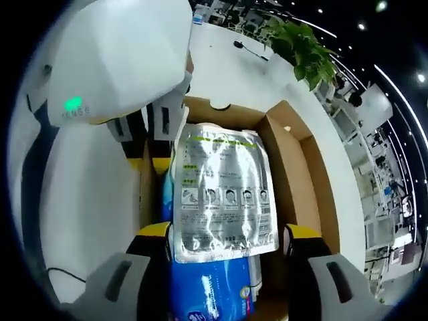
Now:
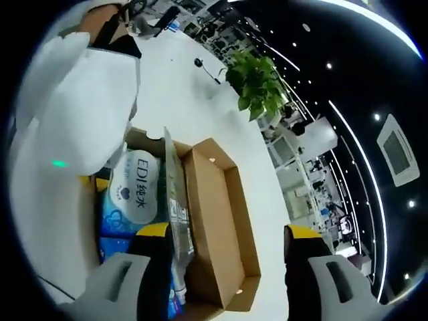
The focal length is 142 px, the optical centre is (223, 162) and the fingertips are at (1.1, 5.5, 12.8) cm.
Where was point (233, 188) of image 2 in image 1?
[312, 159]
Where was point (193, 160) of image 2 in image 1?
[270, 127]
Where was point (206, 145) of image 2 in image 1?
[280, 110]
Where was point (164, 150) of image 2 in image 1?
[233, 121]
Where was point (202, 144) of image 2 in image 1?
[275, 108]
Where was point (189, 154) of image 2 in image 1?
[264, 121]
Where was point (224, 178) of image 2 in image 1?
[301, 150]
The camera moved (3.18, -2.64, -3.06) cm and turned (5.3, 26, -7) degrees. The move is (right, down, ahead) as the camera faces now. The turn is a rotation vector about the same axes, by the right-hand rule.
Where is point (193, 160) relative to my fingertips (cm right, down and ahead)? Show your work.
Same point in image 1: (270, 127)
Lens distortion: too large to triangulate
Depth: about 23.8 cm
Right of the camera = (x - centre x) * depth / focal length = (193 - 223) * 23.8 / 142 = -5.0 cm
Down from the camera = (y - centre y) * depth / focal length = (160 - 162) * 23.8 / 142 = -0.3 cm
Offset = (right, down, depth) - fingertips = (-5.0, -0.3, 23.8) - (1.1, 5.5, 12.8) = (-6.1, -5.8, 11.0) cm
Between the fingers? no
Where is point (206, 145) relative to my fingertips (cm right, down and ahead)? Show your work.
Same point in image 1: (280, 110)
Lens distortion: too large to triangulate
Depth: about 26.1 cm
Right of the camera = (x - centre x) * depth / focal length = (206 - 223) * 26.1 / 142 = -3.1 cm
Down from the camera = (y - centre y) * depth / focal length = (145 - 162) * 26.1 / 142 = -3.1 cm
Offset = (right, down, depth) - fingertips = (-3.1, -3.1, 26.1) - (1.1, 5.5, 12.8) = (-4.2, -8.6, 13.3) cm
Between the fingers? no
